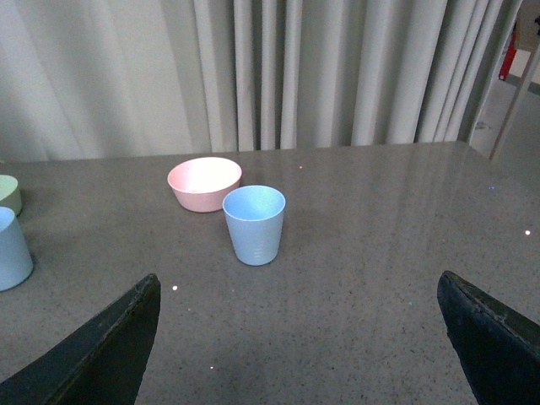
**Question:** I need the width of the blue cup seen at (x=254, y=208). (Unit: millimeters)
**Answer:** 65

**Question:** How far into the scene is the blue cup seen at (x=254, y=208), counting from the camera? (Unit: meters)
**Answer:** 0.450

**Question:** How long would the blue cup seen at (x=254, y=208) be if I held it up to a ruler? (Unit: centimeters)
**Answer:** 10.3

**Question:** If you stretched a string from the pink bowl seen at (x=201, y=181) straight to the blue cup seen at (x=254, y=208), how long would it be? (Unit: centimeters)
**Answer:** 18.2

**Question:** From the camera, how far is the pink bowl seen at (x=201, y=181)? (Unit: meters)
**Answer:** 0.594

